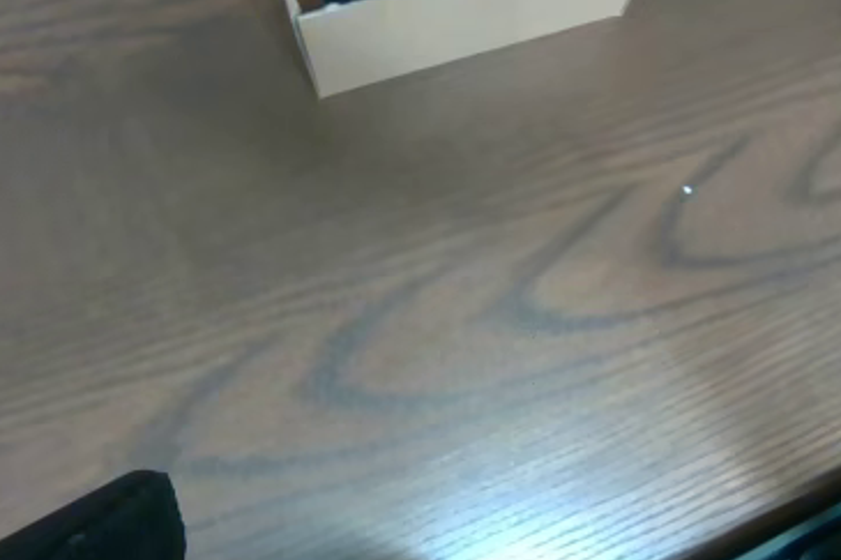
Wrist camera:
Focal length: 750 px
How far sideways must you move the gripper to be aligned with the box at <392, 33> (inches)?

2.5 in to the left

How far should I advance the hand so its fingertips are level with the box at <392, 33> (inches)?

12.5 in

